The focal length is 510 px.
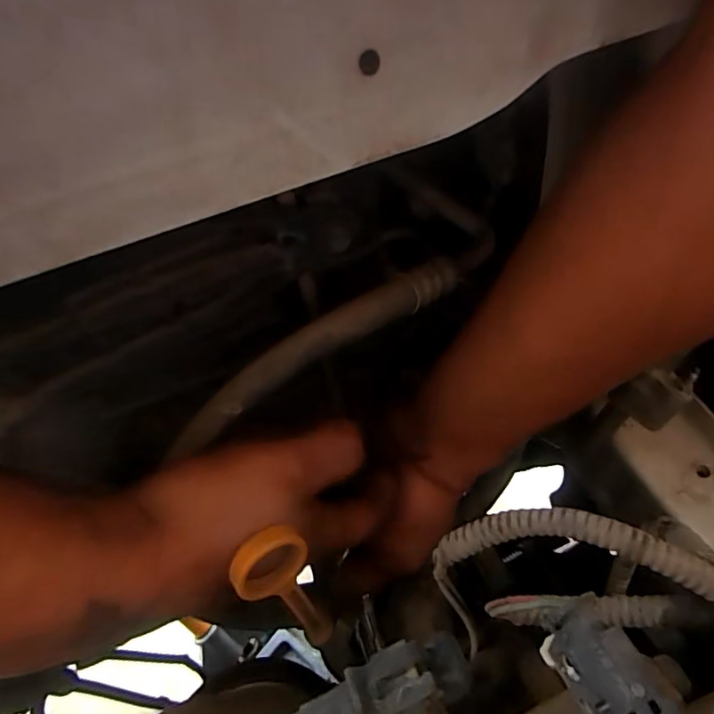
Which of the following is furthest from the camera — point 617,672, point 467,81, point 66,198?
point 467,81

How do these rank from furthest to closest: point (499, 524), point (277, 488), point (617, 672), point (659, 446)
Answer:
1. point (659, 446)
2. point (277, 488)
3. point (499, 524)
4. point (617, 672)

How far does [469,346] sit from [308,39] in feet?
0.525

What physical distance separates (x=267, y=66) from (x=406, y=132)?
5.1 cm

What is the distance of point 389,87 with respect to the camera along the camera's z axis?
0.165m

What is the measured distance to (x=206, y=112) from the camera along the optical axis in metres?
0.150

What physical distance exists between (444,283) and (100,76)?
0.184 m

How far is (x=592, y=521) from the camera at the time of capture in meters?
0.116

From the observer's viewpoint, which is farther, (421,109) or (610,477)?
(610,477)

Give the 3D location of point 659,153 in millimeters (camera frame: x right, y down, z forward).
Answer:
(103, -69, 173)

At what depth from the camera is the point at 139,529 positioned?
0.170 metres

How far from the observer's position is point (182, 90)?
0.475 ft

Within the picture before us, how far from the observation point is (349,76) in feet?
0.521

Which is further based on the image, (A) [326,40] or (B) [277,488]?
(B) [277,488]

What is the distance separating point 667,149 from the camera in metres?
0.170

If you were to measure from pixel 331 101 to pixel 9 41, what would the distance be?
0.274 feet

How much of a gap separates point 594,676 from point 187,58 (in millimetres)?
174

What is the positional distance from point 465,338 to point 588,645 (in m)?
0.183

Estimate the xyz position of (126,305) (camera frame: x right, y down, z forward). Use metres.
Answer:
(-0.113, -0.026, 0.256)

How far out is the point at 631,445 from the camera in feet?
1.194

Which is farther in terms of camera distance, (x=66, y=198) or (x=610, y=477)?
(x=610, y=477)

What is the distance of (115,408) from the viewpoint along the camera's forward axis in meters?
0.297

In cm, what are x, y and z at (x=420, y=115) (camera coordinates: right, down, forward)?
(2.2, -8.2, 17.3)
